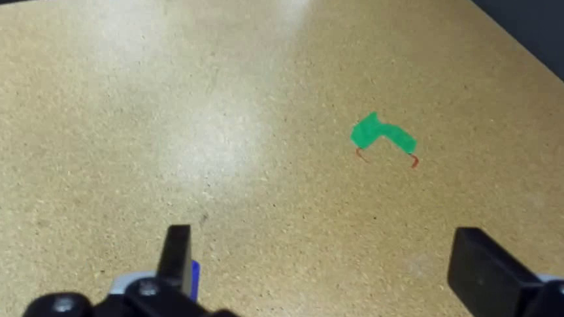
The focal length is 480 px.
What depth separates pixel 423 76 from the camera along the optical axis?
0.633 meters

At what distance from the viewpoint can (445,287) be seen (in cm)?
44.3

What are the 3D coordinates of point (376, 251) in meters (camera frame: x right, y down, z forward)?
(0.085, 0.085, 0.442)

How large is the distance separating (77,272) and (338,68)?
380 millimetres

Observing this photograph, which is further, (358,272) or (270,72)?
(270,72)

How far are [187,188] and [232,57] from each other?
188 mm

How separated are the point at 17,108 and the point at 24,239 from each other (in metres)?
0.130

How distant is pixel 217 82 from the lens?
50.5cm

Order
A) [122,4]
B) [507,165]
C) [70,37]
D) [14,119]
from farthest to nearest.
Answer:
1. [507,165]
2. [122,4]
3. [70,37]
4. [14,119]

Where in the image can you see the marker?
[196, 279]

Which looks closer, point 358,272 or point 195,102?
point 358,272

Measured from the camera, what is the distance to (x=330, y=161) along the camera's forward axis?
19.30 inches

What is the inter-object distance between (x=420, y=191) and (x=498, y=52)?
1.090 feet

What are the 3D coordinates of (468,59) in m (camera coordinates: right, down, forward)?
(0.252, -0.135, 0.693)

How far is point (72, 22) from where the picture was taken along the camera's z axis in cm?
49.1

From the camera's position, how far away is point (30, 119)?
402 mm

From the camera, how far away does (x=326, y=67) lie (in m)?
0.580

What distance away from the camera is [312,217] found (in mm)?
441
